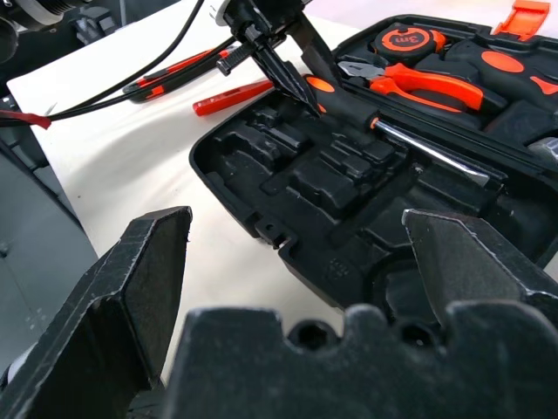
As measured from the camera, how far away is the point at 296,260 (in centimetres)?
20.6

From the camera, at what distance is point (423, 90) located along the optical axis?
0.283 meters

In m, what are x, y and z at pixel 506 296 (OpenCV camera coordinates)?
(0.041, 0.016, 0.061)

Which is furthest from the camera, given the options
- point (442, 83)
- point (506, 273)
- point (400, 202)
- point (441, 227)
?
point (442, 83)

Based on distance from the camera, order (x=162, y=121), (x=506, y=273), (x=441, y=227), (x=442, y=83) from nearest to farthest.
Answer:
(x=506, y=273) < (x=441, y=227) < (x=442, y=83) < (x=162, y=121)

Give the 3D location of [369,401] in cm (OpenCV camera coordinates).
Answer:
(1.0, 2.2, 3.9)

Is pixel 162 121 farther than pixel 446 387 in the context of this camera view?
Yes

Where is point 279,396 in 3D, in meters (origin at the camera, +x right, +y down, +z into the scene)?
(0.000, 0.022, 0.039)

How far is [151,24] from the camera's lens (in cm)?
59.4

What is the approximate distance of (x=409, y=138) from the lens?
0.812ft

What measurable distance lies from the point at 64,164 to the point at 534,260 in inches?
15.94

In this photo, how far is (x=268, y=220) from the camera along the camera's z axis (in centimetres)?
22.8

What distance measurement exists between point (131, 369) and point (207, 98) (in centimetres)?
36.2

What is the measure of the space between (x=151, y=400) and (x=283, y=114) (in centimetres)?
27.1

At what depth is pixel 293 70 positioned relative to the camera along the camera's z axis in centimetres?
27.7

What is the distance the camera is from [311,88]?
281 millimetres

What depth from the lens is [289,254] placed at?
0.207 m

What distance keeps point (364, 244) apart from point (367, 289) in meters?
0.030

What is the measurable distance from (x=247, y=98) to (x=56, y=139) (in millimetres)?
228

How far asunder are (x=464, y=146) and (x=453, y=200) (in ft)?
0.131

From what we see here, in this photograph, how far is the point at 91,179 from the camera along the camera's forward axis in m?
0.334

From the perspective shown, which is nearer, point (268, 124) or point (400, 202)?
point (400, 202)

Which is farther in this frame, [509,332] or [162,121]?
[162,121]
